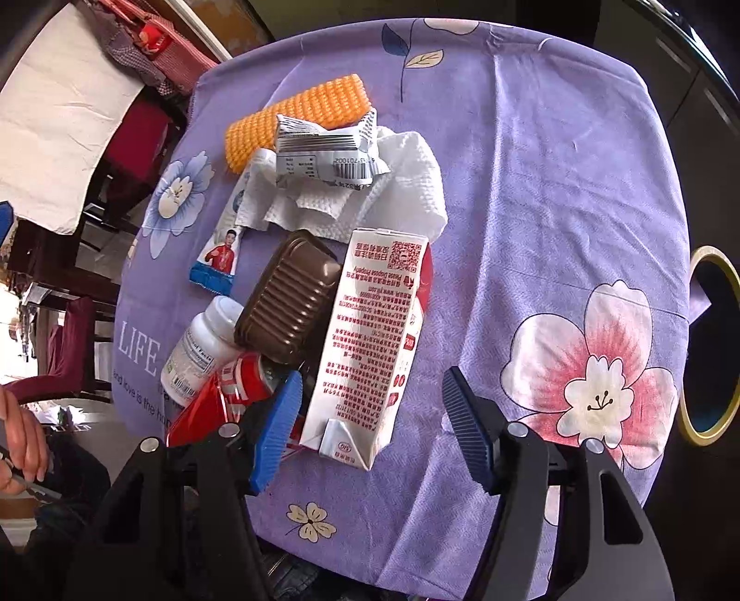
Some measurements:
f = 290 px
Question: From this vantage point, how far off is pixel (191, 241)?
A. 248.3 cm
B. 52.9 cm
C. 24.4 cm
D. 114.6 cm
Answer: C

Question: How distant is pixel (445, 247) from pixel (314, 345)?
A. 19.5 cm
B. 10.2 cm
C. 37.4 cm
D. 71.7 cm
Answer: B

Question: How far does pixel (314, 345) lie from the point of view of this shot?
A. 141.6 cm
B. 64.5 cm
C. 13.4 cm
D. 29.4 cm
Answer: C

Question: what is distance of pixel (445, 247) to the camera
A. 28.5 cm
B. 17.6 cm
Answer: B

